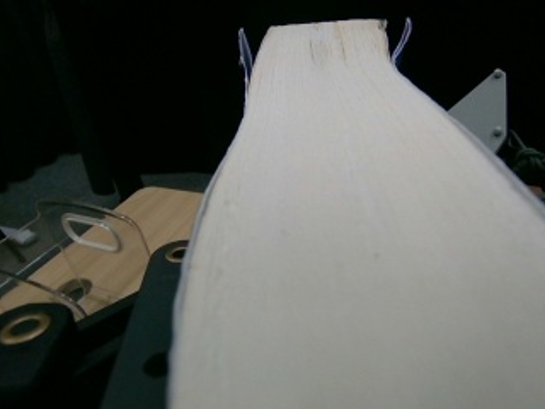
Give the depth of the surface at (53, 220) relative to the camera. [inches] around 16.3 inches
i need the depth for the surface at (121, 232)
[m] around 0.359 metres
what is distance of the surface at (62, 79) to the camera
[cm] around 133.9 centimetres
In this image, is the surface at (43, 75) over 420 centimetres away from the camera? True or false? false
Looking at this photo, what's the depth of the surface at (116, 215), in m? around 0.349 metres
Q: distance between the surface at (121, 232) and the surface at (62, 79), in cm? around 123.9 centimetres
